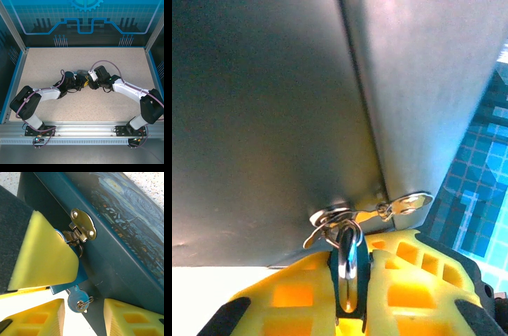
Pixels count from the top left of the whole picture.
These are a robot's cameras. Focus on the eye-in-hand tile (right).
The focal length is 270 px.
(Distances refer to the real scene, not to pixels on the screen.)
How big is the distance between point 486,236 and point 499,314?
559 millimetres

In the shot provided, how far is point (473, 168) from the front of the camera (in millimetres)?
650

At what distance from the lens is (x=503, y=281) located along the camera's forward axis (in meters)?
0.589

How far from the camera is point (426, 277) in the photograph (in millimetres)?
71

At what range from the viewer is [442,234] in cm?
65.0

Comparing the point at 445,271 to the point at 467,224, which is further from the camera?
the point at 467,224

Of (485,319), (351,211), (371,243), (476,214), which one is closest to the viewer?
(485,319)

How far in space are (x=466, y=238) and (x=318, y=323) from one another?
665 millimetres

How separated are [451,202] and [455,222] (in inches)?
1.86

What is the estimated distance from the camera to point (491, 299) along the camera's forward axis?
133 mm

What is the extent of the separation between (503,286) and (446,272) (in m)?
0.594

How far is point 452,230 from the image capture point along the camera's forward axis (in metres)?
0.644

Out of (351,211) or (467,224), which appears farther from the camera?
(467,224)

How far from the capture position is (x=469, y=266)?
0.131m

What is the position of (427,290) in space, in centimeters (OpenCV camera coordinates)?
(2.1, 3.0, 6.6)

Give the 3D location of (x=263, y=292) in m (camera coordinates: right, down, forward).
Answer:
(-0.018, 0.030, 0.065)

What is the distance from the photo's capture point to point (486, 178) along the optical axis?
0.637 m
